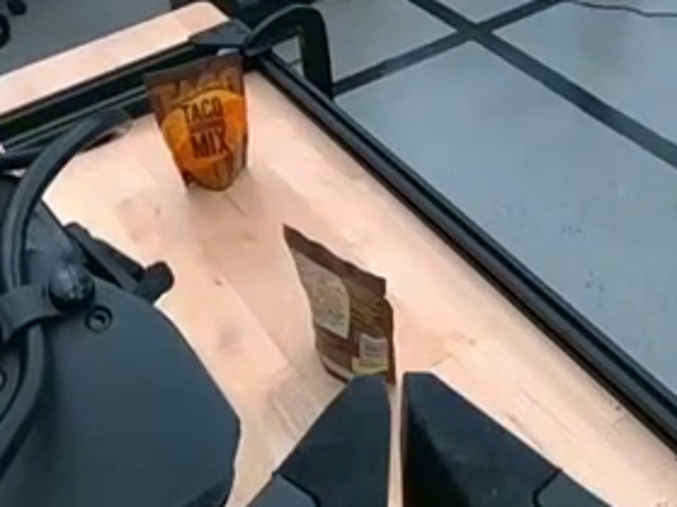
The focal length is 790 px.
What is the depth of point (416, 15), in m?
2.58
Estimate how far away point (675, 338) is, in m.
1.55
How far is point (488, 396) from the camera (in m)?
0.52
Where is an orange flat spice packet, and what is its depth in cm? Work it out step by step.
Position in the image: (202, 124)
Opposite edges: (164, 137), (246, 117)
Size in pixels = √((246 - 164)² + (137 - 117)²) = 84 px
Actual size ≈ 7.1 cm
Distance from the camera = focal length · actual size / size in pixels = 790 · 7.1 / 84 = 66.8 cm
